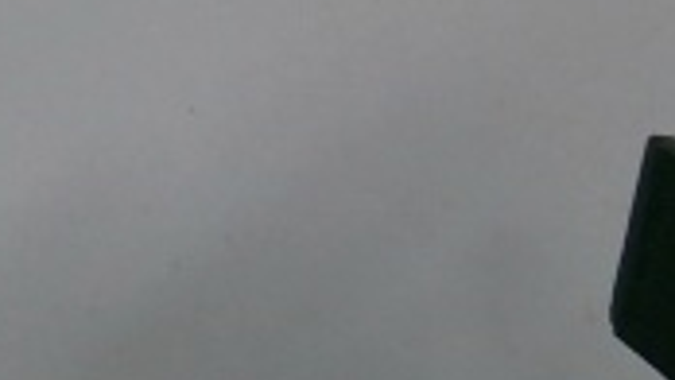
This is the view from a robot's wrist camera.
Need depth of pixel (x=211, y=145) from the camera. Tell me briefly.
Depth: 166 millimetres.
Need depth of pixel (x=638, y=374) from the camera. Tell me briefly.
Depth: 145 millimetres.
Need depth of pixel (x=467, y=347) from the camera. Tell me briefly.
Depth: 148 millimetres.
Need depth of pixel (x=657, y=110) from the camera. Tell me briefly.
Depth: 166 millimetres.
